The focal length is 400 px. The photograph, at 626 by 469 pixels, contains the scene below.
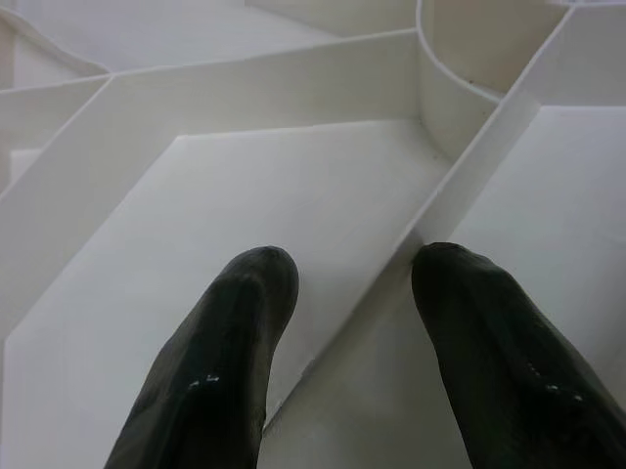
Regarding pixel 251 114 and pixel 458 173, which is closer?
pixel 458 173

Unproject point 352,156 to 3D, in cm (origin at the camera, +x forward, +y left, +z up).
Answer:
(14.5, -1.3, 2.8)

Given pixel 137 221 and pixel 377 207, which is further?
pixel 137 221

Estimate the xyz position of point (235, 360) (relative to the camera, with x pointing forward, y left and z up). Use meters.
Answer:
(0.060, 0.012, -0.019)

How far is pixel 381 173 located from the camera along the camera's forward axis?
13.5 cm

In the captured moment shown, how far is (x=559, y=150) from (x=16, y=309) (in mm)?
205

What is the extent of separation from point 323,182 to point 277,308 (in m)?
0.070

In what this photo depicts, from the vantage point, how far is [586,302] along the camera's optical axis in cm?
9.2

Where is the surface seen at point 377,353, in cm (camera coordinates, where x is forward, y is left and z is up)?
(9.5, -1.4, -2.8)

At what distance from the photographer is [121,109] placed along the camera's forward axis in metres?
0.176

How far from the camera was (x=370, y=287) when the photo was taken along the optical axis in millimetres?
93

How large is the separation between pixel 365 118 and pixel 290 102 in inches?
1.16

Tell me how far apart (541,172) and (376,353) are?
0.068 m

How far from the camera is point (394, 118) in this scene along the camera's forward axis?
143mm

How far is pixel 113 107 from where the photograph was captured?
175 millimetres

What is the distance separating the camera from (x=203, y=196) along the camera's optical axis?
167mm

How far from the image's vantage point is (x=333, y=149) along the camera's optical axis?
149 millimetres

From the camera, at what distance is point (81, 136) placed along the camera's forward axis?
17.2 centimetres

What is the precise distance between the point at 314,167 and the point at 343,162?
0.011 m
